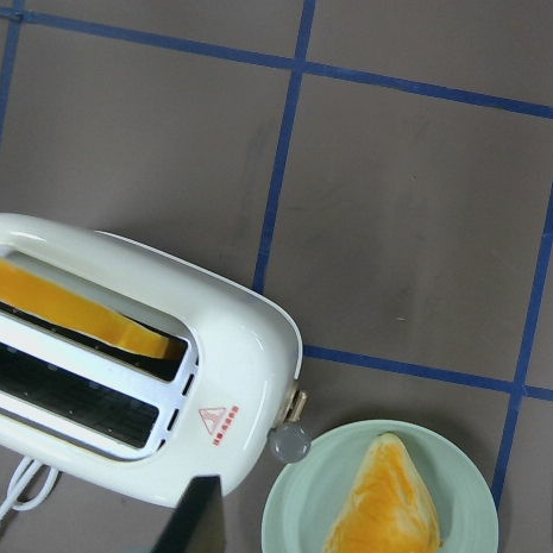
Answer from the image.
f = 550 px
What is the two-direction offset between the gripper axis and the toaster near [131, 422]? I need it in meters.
Move 0.14 m to the left and 0.04 m down.

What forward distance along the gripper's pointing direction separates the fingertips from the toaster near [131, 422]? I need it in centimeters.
Roughly 17 cm ahead of the tips.

